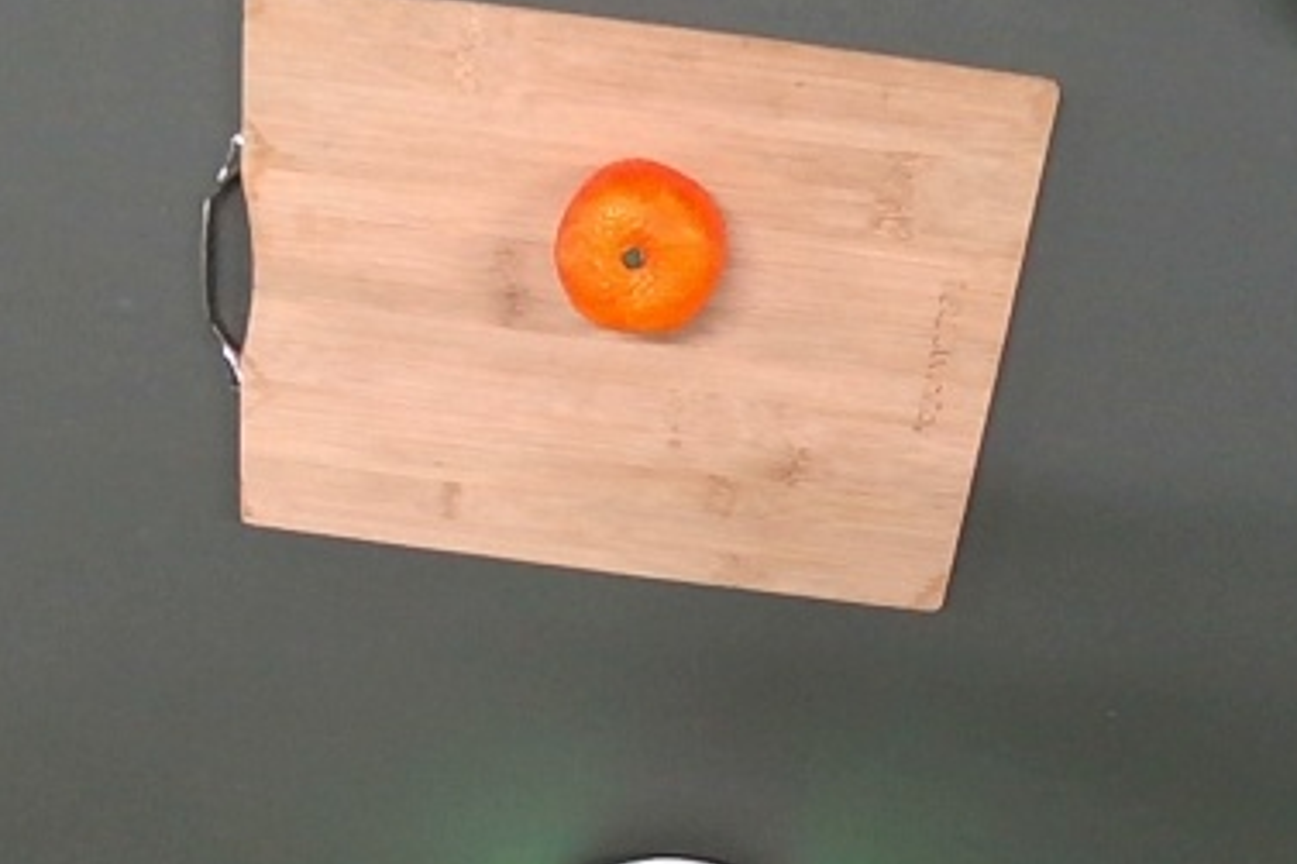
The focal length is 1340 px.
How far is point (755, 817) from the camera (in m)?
0.683
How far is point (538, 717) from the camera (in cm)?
66.5
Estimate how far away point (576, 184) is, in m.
0.555
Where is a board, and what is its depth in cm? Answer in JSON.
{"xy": [417, 370], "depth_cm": 58.7}
